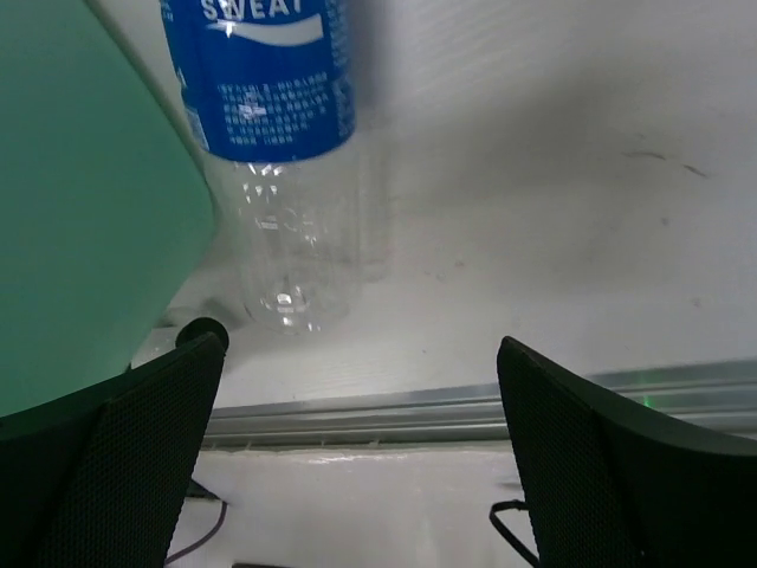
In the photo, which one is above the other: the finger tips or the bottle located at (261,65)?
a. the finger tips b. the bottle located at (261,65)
b
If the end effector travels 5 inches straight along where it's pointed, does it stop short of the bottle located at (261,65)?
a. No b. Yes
a
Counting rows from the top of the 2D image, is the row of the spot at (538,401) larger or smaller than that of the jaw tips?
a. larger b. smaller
a
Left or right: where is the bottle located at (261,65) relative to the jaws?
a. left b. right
a
